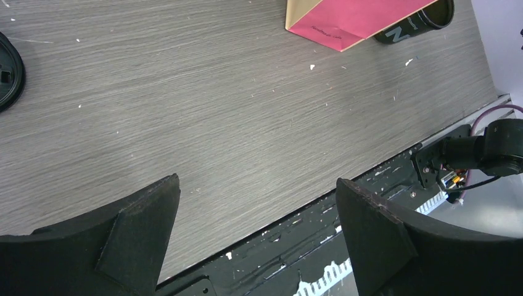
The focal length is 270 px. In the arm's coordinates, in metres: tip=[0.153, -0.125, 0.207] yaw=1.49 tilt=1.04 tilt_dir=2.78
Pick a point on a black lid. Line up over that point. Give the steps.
Black lid: at (12, 65)
Where the gripper would land: (191, 179)
Gap right in the image ~ -0.175 m
Gap up in the image ~ 0.109 m
Image right, in the arm's axes = (cos(yaw), sin(yaw)) = (cos(1.49), sin(1.49)) = (0.081, 0.997)
Image up, in the arm's axes = (-sin(yaw), cos(yaw)) = (-0.997, 0.081)
Move = gap right * image right + gap up * image up = -0.175 * (0.081, 0.997) + 0.109 * (-0.997, 0.081) = (-0.123, -0.166) m
Target = tip + move = (0.153, -0.125) + (-0.123, -0.166) = (0.030, -0.291) m
Length of the move = sqrt((-0.123)**2 + (-0.166)**2) = 0.207 m
Lined up to begin with (within 0.02 m)? 0.207 >= 0.02, so no
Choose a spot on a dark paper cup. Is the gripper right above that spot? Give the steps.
Dark paper cup: at (431, 18)
Where the gripper would land: (191, 179)
Gap right in the image ~ 0.347 m
Gap up in the image ~ 0.249 m
Image right, in the arm's axes = (cos(yaw), sin(yaw)) = (cos(1.49), sin(1.49)) = (0.081, 0.997)
Image up, in the arm's axes = (-sin(yaw), cos(yaw)) = (-0.997, 0.081)
Move = gap right * image right + gap up * image up = 0.347 * (0.081, 0.997) + 0.249 * (-0.997, 0.081) = (-0.220, 0.366) m
Target = tip + move = (0.153, -0.125) + (-0.220, 0.366) = (-0.067, 0.241) m
Length of the move = sqrt((-0.220)**2 + 0.366**2) = 0.427 m
Lined up (within 0.02 m)? 0.427 >= 0.02, so no
